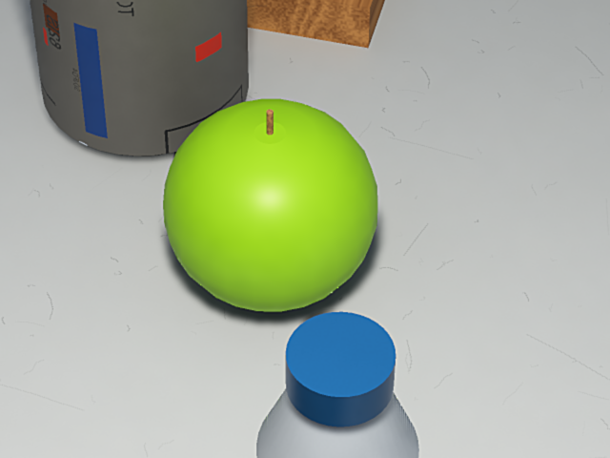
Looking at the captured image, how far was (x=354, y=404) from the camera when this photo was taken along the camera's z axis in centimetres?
49.0

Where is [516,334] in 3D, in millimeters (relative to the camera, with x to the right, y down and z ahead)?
(79, 39, 683)

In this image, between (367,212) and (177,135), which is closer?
(367,212)

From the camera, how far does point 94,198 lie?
730 mm

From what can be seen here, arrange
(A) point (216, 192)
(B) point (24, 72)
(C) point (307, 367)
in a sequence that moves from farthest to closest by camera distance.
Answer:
1. (B) point (24, 72)
2. (A) point (216, 192)
3. (C) point (307, 367)

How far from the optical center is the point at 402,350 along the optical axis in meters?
0.677

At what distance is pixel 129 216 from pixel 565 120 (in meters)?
0.187

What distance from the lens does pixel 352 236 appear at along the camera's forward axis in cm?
65.4

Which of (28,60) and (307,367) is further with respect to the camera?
(28,60)

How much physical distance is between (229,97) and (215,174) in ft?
0.336

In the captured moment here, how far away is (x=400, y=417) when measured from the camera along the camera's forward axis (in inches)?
20.31

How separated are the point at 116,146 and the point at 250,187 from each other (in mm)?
113

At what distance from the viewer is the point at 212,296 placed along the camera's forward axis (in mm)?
695

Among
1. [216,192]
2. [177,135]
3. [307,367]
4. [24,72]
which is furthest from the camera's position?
[24,72]

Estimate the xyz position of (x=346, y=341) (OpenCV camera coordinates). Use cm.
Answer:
(1.1, 3.1, 50.0)

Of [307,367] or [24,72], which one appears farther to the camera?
[24,72]

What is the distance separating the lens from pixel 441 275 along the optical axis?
2.307 feet

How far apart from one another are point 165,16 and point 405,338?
5.92 inches

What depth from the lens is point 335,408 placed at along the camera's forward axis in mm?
491

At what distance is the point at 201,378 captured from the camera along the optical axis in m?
0.668

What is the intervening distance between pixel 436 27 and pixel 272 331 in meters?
0.188

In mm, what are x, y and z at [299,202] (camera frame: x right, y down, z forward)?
(-2, -9, 640)

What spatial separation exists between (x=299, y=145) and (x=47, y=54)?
131 mm
